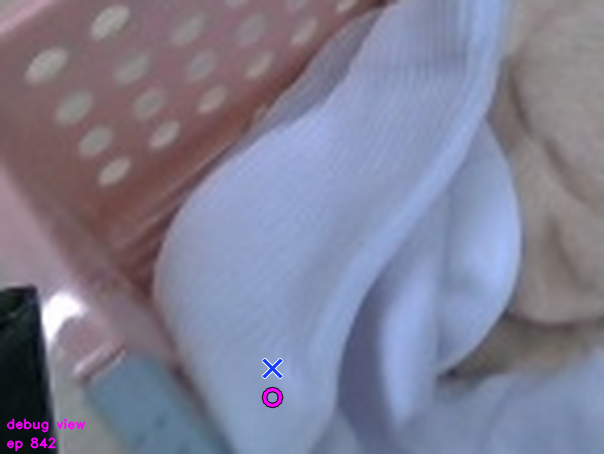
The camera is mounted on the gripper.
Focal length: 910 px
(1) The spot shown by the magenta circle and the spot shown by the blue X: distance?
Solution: About 0.6 cm.
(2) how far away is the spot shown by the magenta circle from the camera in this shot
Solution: About 16.6 cm.
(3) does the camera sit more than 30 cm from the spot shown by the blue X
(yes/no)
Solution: No.
